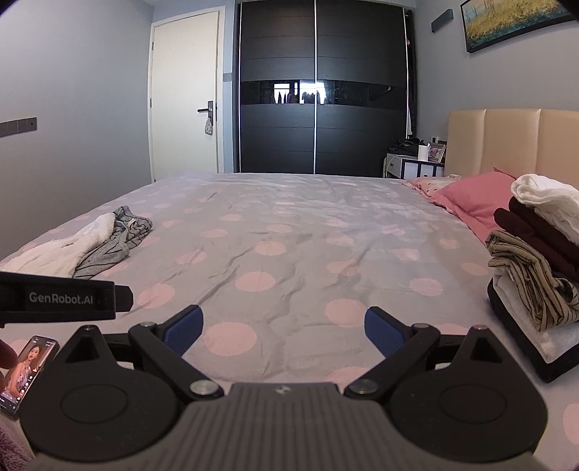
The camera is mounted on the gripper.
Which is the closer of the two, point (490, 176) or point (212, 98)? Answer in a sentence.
In the comparison between point (490, 176) and point (212, 98), the closer to the camera is point (490, 176).
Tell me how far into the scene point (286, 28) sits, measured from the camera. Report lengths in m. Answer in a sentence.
Along the camera's viewing axis, point (286, 28) is 2.07 m out.
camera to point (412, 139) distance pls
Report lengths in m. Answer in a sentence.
Point (412, 139) is at a depth of 2.18 m.
